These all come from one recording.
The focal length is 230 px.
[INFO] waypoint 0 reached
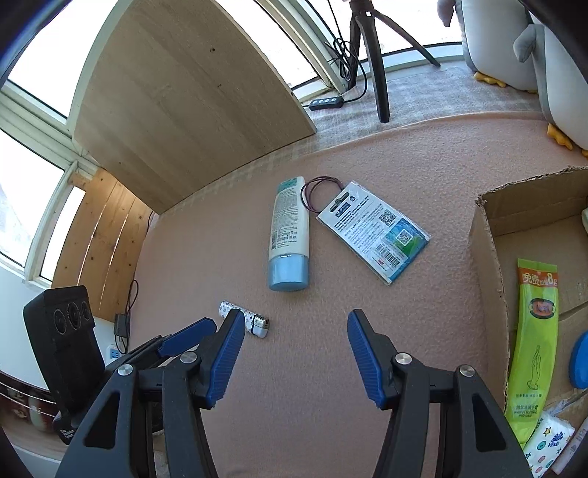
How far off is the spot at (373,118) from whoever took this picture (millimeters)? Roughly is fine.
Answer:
264 millimetres.
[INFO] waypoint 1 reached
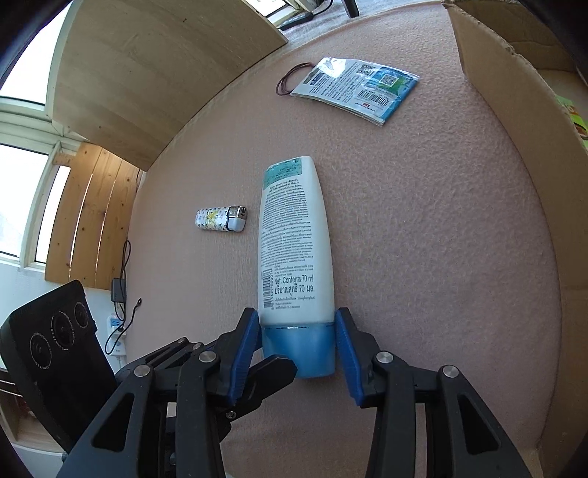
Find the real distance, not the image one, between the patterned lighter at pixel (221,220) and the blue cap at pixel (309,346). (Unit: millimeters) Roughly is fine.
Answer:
About 143 millimetres apart.
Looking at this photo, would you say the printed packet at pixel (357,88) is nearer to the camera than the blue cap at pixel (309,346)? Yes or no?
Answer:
no
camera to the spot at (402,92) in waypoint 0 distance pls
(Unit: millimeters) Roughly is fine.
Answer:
Looks like 252 millimetres.
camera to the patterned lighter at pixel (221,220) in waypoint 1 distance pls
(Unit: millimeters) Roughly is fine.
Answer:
It's 202 millimetres away.
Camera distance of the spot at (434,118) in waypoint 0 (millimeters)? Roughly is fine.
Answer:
It's 202 millimetres away.
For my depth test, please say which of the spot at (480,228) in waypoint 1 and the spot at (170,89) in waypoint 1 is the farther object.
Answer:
The more distant is the spot at (170,89) in waypoint 1.
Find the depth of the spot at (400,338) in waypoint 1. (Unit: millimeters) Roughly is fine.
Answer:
That's 105 millimetres.
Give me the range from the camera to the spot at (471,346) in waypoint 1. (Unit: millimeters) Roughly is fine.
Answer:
About 80 millimetres.
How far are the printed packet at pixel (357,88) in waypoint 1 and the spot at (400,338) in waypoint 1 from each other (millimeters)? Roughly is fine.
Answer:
I get 174 millimetres.
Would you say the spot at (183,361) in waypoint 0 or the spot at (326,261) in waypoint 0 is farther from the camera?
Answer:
It would be the spot at (326,261) in waypoint 0.
